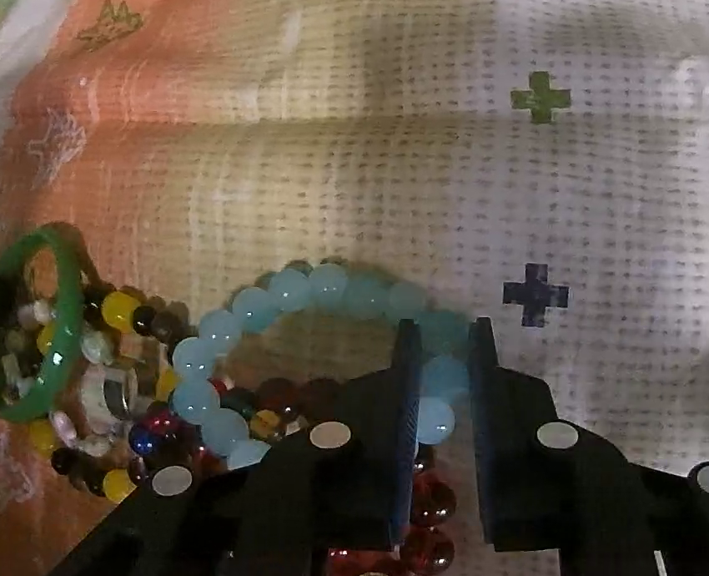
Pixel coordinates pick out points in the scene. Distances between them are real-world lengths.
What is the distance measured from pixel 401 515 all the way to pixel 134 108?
0.166 meters

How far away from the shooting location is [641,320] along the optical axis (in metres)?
0.108

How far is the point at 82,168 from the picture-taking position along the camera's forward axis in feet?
0.566

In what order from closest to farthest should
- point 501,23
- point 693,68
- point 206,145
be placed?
point 693,68 < point 501,23 < point 206,145

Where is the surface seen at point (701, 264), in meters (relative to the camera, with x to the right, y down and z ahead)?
(0.084, -0.004, 0.105)

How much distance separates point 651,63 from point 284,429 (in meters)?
0.141

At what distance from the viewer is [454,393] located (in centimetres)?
11.8

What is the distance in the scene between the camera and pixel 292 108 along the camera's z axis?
150 mm

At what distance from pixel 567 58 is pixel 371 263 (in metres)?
0.080

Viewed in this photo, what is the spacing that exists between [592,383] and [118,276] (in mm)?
144

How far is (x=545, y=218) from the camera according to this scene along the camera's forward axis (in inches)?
4.73

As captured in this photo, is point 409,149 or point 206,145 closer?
point 409,149

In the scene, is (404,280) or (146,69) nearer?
(404,280)

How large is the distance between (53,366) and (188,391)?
0.060m

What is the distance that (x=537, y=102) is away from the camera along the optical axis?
0.411 ft

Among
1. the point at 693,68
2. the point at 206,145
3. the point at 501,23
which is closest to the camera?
the point at 693,68

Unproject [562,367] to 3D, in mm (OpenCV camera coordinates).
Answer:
(48, 20, 113)

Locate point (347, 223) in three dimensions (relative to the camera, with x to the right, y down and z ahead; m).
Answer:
(-0.002, -0.017, 0.136)

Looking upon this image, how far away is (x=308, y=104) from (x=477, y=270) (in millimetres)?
72

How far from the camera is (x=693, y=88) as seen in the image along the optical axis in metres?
0.111

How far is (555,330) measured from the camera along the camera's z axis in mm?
115

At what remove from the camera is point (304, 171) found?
0.143 meters
